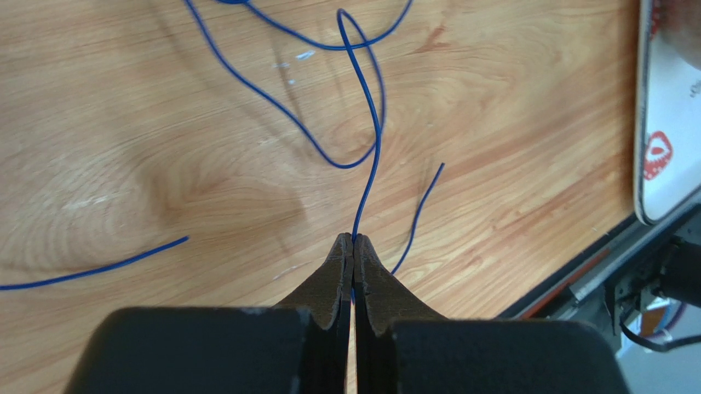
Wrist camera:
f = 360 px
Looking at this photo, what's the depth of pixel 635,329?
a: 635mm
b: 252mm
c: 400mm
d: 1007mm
c
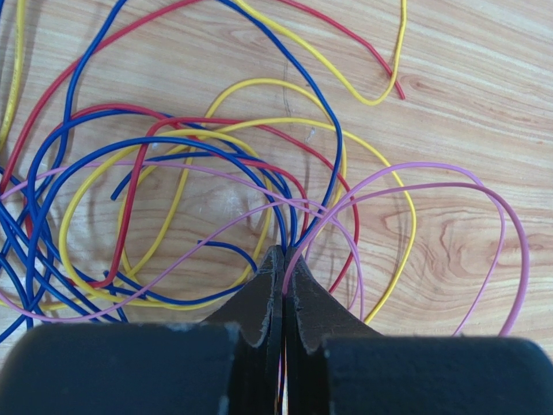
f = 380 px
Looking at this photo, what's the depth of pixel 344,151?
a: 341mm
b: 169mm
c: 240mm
b
